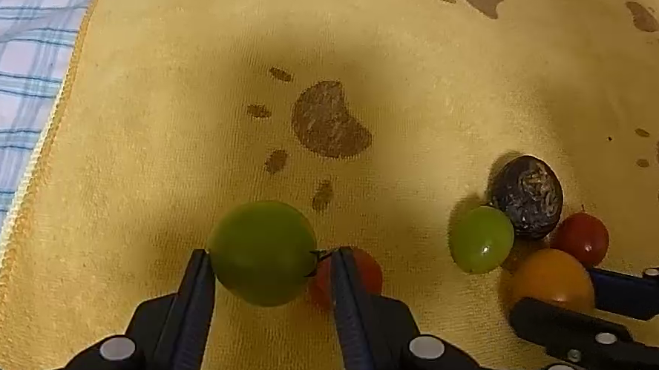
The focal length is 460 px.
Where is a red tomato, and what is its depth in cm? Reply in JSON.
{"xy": [579, 236], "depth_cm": 17.8}
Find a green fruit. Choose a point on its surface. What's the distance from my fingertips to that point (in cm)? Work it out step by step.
Where the fingertips would meet: at (271, 264), depth ≈ 13.1 cm
Green fruit: at (262, 246), depth ≈ 11.4 cm
Forward = object depth − fingertip depth = 11.4 − 13.1 = -1.7 cm
Right of the fingertips ≈ -0.2 cm
Down from the fingertips ≈ -0.9 cm
Total distance = √(forward² + right² + down²) = √((-1.7)² + (-0.2)² + (-0.9)²) = 1.9 cm
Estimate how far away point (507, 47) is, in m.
0.27
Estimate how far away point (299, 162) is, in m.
0.20
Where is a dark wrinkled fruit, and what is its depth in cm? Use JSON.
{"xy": [526, 189], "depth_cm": 18.9}
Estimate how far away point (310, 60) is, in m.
0.24
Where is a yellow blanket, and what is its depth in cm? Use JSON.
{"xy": [336, 29], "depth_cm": 25.3}
